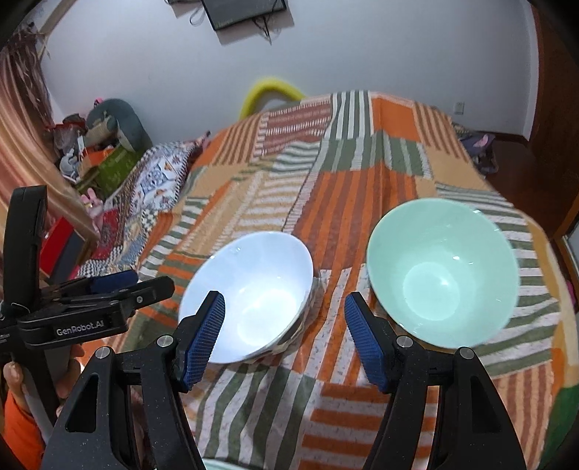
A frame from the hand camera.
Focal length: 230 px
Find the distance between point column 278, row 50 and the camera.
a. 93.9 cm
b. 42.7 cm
a
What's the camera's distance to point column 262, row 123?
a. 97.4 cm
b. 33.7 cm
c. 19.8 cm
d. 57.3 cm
d
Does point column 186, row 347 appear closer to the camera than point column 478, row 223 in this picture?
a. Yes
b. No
a
